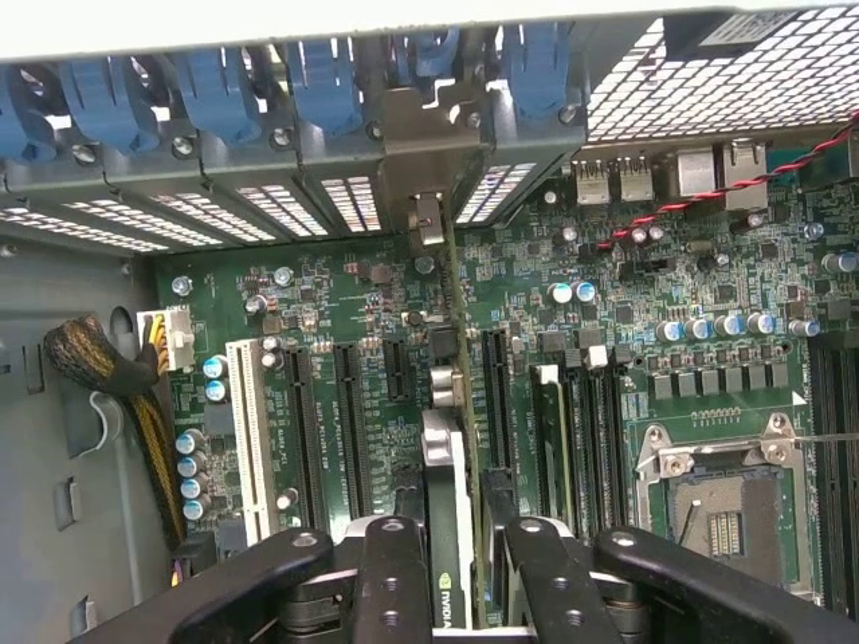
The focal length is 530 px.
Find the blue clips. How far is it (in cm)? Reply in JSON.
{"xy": [322, 79], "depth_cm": 9.7}
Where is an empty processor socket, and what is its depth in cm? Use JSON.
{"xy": [720, 505], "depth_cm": 22.9}
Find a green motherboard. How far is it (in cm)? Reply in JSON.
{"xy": [361, 307], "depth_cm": 22.2}
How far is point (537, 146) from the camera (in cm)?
11.5
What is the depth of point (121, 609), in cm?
18.4
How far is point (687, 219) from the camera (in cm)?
22.3
